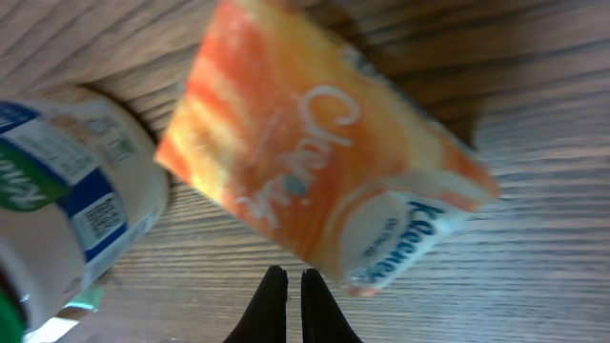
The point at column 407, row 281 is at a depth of 12 cm.
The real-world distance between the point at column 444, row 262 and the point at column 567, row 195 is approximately 4 cm.
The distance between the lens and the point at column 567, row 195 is 9 cm.
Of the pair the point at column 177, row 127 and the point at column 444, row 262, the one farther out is the point at column 444, row 262.
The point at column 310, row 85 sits 7 cm from the camera.
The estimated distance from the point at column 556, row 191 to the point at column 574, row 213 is 1 cm.
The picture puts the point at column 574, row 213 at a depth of 9 cm.
